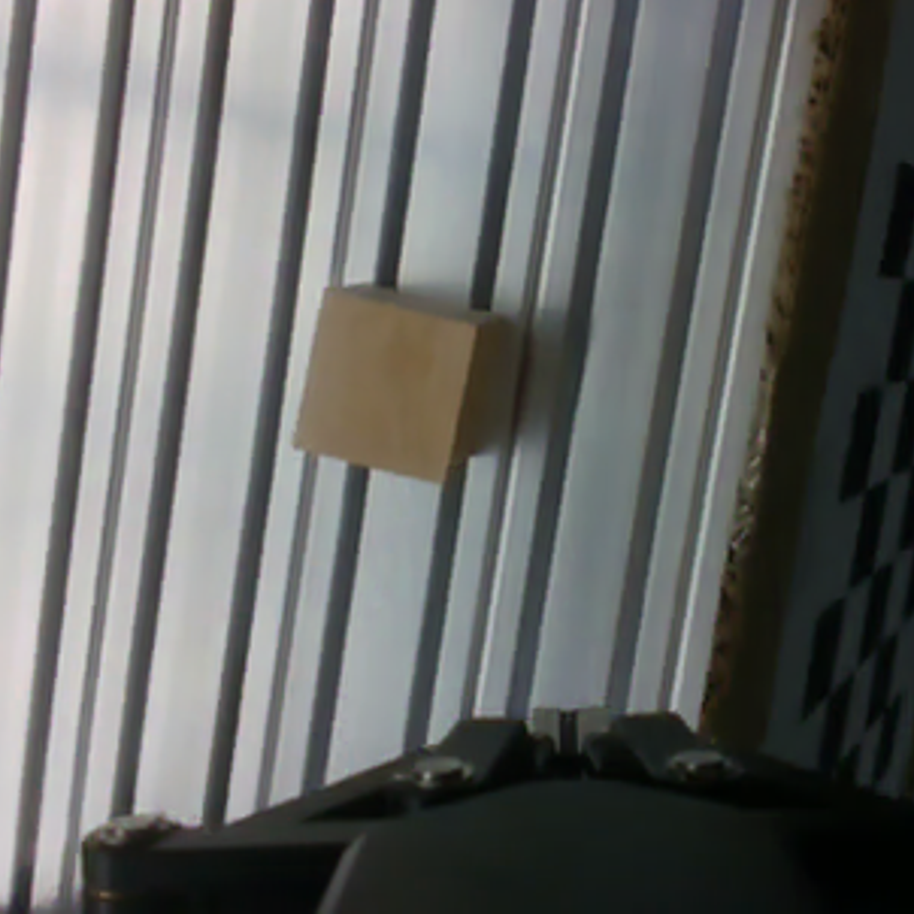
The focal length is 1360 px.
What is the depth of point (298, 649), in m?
0.57
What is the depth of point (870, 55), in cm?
29.5
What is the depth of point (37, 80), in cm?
55.4
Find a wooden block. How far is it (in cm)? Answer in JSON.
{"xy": [407, 394], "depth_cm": 49.3}
